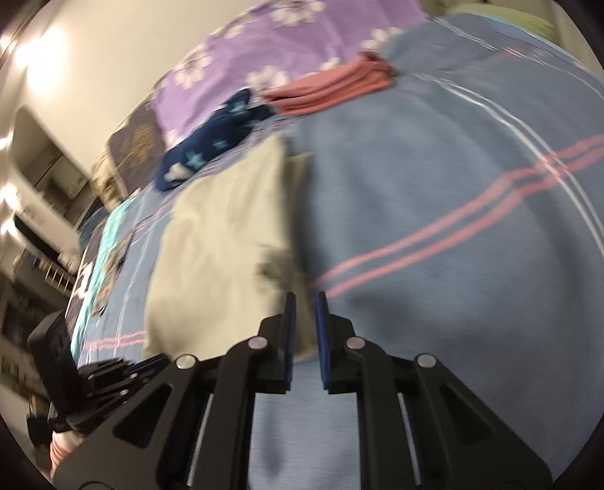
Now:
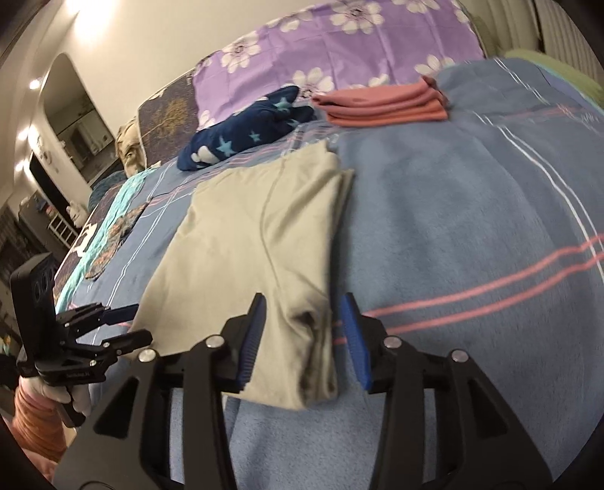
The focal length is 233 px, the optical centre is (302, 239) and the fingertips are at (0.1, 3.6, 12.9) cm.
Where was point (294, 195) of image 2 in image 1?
[254, 189]
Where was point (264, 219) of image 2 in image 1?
[235, 216]
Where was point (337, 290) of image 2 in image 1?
[306, 255]
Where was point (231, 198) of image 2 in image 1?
[205, 206]
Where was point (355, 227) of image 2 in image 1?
[315, 200]
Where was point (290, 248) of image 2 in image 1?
[259, 234]
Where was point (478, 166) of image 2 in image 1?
[418, 120]
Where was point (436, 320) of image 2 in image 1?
[398, 262]
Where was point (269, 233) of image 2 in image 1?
[240, 226]
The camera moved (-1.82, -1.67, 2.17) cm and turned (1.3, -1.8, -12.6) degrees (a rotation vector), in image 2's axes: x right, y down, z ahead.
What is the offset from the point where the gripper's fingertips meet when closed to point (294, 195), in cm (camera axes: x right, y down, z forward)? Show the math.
In image 1: (254, 189)
Lens distortion: too large to triangulate
Depth ≈ 23.0 cm
Right of the camera ≈ -0.8 cm
Down from the camera ≈ -4.5 cm
From the fingertips = (right, down, depth) − fingertips = (-0.8, -4.5, 23.0) − (0.1, 3.6, 12.9) = (-0.9, -8.1, 10.1) cm
Is that point where the fingertips would close? no
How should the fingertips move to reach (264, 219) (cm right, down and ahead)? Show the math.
In image 1: (235, 216)
Lens distortion: too large to triangulate
Depth ≈ 23.7 cm
Right of the camera = (x − centre x) × depth / focal length = (264 − 302) × 23.7 / 233 = -3.9 cm
Down from the camera = (y − centre y) × depth / focal length = (219 − 239) × 23.7 / 233 = -2.0 cm
From the fingertips = (right, down, depth) − fingertips = (-3.9, -2.0, 23.7) − (0.1, 3.6, 12.9) = (-4.0, -5.6, 10.8) cm
Is that point where the fingertips would close? no
